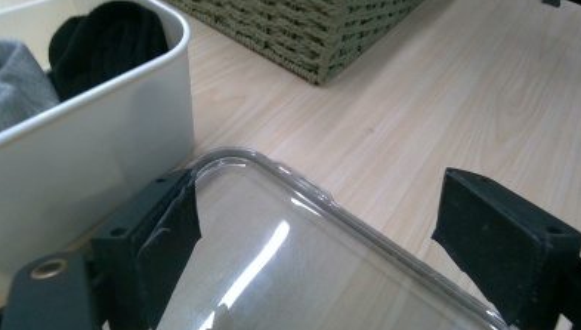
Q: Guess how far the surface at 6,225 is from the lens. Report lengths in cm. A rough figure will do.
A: 12 cm.
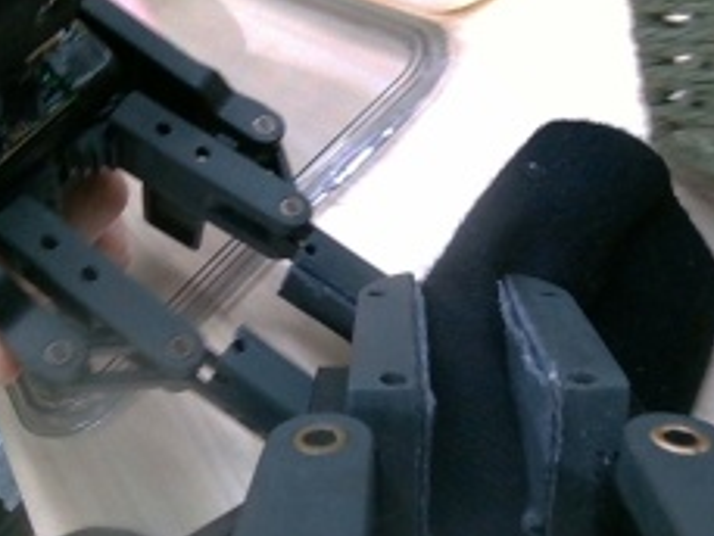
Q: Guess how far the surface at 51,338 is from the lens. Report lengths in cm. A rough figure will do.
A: 13 cm.
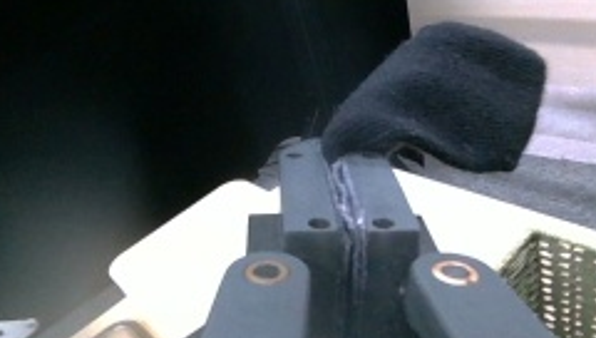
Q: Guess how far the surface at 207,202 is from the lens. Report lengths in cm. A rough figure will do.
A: 68 cm.
